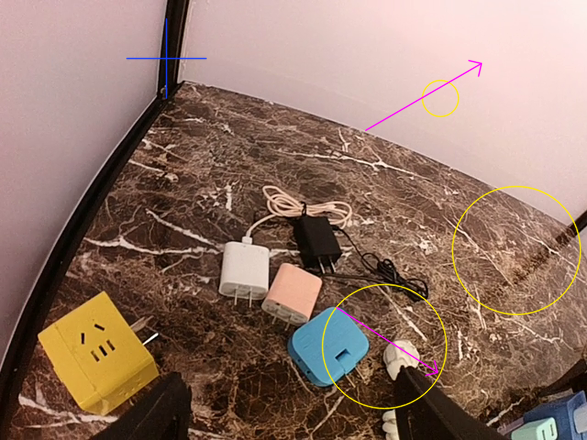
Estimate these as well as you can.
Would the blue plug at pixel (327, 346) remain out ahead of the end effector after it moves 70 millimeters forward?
Yes.

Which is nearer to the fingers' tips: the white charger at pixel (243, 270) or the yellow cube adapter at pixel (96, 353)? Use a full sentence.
Of the two candidates, the white charger at pixel (243, 270) and the yellow cube adapter at pixel (96, 353), the one nearest the TCP is the yellow cube adapter.

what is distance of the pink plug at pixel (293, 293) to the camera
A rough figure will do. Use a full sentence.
The z-distance from the camera to the pink plug at pixel (293, 293) is 266 millimeters.

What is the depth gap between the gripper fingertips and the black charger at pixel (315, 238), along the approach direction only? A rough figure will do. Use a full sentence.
Depth-wise, along the approach, the black charger at pixel (315, 238) lies in front of the fingers by 219 millimeters.

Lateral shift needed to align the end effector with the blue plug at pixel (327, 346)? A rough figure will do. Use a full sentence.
The lateral offset of the blue plug at pixel (327, 346) from the gripper fingertips is 33 millimeters to the right.

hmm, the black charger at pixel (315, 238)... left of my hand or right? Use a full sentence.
With the gripper as reference, the black charger at pixel (315, 238) sits to the right.

